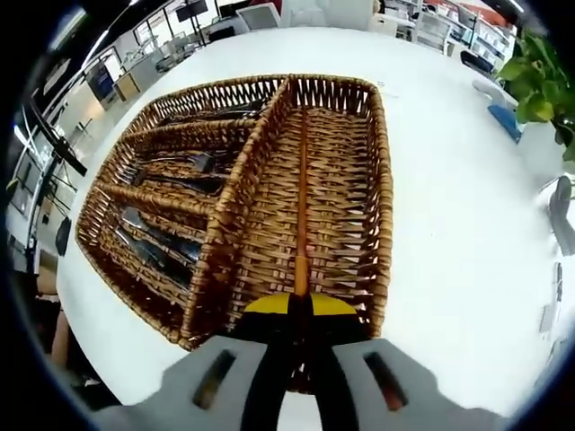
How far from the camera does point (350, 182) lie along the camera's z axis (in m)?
0.158

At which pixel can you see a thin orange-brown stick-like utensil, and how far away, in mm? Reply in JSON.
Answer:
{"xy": [302, 206], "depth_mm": 150}

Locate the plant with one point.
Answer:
[539, 76]

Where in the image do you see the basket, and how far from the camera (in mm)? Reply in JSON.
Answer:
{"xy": [384, 189], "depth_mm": 108}

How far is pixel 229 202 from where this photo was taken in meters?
0.115

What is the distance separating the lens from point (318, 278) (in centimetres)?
12.8

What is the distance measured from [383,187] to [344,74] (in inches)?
10.51

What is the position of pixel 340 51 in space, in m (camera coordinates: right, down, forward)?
(0.099, -0.373, 0.322)

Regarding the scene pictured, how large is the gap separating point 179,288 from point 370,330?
0.149 m

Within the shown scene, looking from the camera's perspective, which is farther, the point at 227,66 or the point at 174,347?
the point at 227,66

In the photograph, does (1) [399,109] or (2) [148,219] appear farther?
(1) [399,109]

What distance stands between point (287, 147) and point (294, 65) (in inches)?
9.42

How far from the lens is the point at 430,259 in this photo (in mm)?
130

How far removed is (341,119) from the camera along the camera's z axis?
0.191 metres

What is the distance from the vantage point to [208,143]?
0.584ft

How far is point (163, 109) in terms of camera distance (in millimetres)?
228

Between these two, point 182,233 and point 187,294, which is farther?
point 182,233

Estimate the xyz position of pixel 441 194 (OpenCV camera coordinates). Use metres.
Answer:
(0.147, -0.016, 0.154)

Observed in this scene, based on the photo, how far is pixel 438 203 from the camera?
150 mm

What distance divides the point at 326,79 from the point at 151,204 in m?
0.214
